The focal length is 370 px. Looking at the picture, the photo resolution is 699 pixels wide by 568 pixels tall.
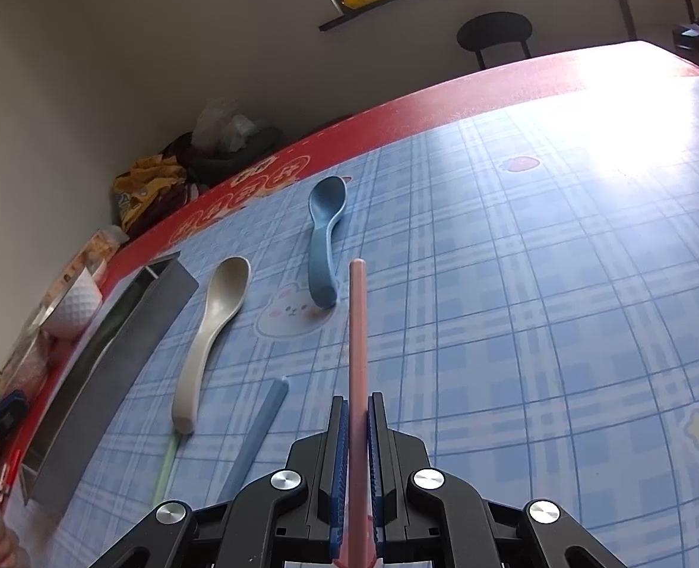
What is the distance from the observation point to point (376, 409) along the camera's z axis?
0.105m

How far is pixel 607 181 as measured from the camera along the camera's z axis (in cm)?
18.0

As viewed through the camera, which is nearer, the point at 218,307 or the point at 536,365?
the point at 536,365

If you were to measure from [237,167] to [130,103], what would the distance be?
642 millimetres

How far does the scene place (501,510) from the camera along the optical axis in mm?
64

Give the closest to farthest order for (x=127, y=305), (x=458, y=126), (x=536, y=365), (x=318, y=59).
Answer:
(x=536, y=365) < (x=458, y=126) < (x=127, y=305) < (x=318, y=59)

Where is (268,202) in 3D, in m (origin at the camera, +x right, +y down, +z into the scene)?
(-0.097, -0.099, 0.428)

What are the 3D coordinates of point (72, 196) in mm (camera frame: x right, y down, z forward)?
(-875, -304, 898)

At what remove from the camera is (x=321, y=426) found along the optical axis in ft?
0.519

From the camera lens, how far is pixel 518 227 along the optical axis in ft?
0.623

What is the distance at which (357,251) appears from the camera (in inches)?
9.80

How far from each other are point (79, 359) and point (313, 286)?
287 millimetres

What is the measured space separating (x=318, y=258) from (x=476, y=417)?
142 mm

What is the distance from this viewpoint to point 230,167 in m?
1.081

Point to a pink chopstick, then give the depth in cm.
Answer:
[356,331], 12.7 cm

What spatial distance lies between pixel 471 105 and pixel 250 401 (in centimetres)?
37.6

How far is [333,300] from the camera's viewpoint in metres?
0.216

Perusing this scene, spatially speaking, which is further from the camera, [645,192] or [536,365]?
[645,192]
